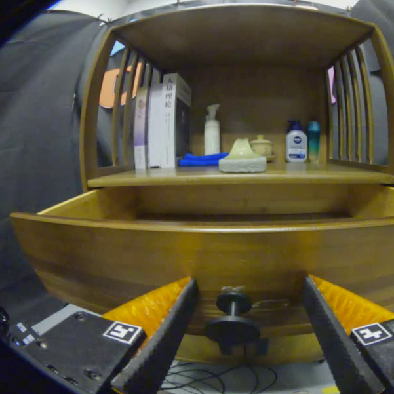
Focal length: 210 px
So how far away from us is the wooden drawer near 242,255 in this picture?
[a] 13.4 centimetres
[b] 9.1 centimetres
[a] 13.4 centimetres
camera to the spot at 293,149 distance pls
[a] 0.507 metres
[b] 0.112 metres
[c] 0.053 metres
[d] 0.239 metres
[a] 0.507 metres
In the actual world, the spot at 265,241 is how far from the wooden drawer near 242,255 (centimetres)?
1.9 centimetres.
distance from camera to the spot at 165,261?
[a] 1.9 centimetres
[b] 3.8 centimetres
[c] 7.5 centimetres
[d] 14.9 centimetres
[d] 14.9 centimetres
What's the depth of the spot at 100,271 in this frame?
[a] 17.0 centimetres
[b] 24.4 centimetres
[a] 17.0 centimetres
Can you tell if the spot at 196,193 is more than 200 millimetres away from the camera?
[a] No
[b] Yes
[b] Yes
